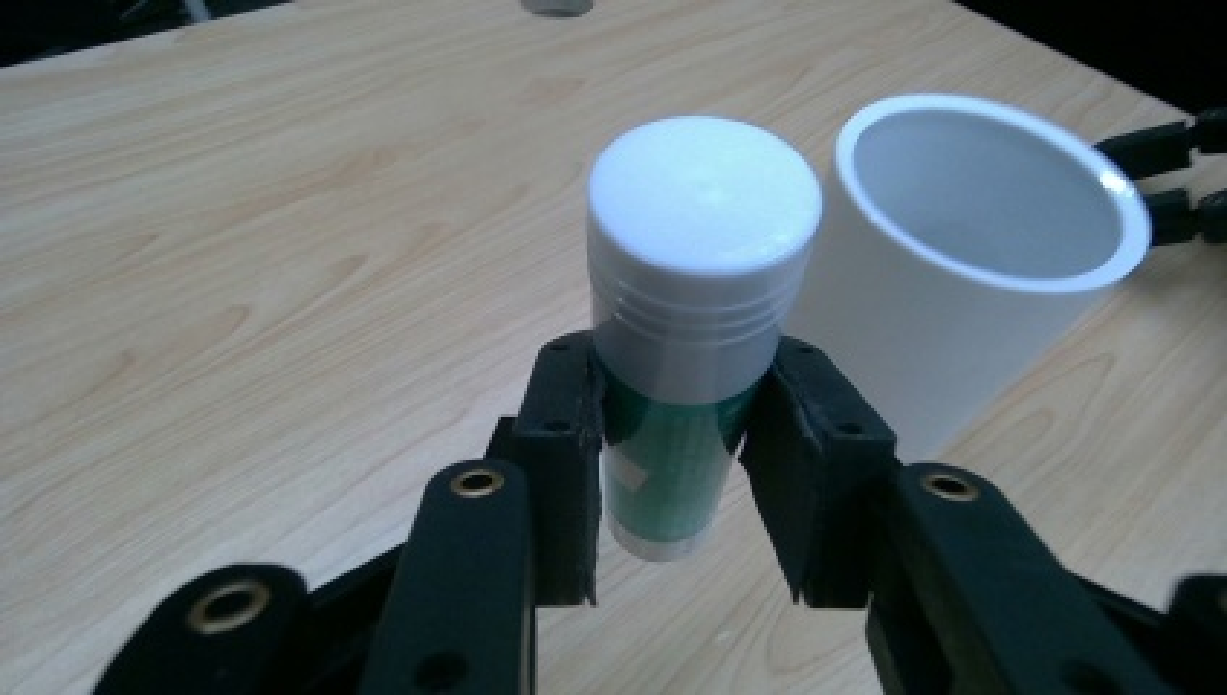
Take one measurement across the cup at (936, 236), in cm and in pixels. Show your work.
Real size ≈ 8.4 cm
Edge pixels: (839, 132), (1044, 350)
Size in the image = √((1044 - 839)² + (350 - 132)²) = 299 px
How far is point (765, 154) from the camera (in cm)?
7.4
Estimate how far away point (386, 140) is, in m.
0.32
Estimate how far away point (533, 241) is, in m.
0.28
